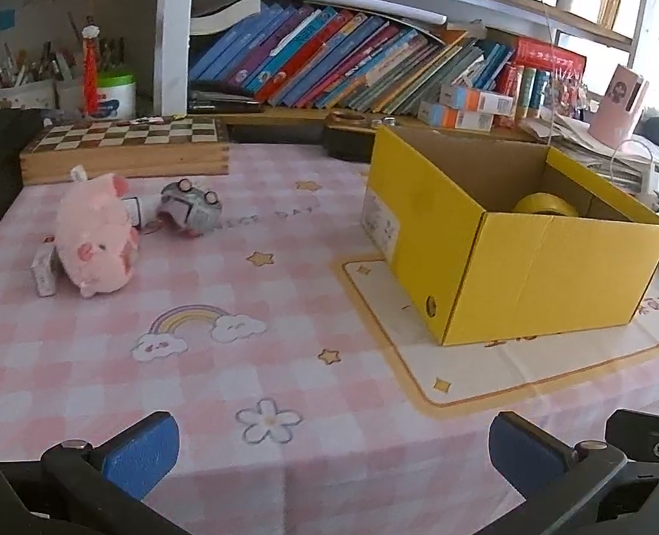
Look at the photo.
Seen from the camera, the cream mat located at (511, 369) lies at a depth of 0.357 meters.
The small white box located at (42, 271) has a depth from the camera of 0.348 meters.
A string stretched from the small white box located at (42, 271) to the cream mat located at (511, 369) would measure 0.387 meters.
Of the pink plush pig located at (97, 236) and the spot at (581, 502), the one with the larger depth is the pink plush pig located at (97, 236).
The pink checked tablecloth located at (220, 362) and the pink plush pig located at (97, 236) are 0.145 meters apart.
